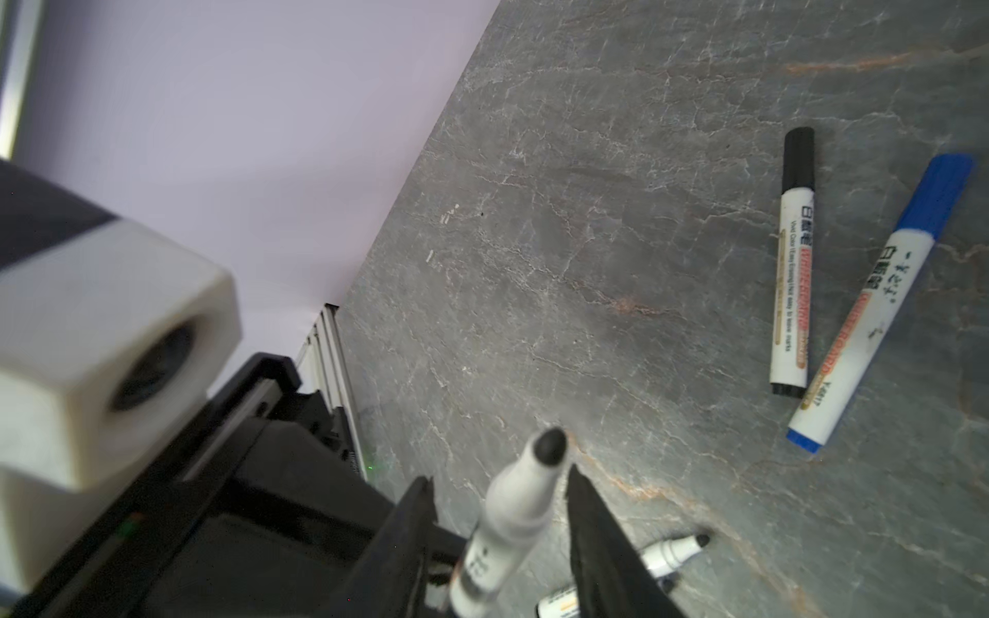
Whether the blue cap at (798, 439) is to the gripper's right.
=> yes
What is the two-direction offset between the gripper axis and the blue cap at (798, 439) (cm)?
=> The gripper should go 14.4 cm right and 4.4 cm down.
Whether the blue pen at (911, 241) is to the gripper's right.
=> yes
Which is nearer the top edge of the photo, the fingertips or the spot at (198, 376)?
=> The spot at (198, 376) is nearer the top of the photo than the fingertips.
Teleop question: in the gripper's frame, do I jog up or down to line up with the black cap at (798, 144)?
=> It's up.
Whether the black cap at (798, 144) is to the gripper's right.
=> yes
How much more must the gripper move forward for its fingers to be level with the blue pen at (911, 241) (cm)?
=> 8.4 cm more.
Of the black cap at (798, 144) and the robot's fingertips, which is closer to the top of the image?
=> The black cap at (798, 144) is closer to the top edge than the robot's fingertips.
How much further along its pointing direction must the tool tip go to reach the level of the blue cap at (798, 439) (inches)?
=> That'd be 2.2 in.
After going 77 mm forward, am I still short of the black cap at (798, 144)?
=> yes
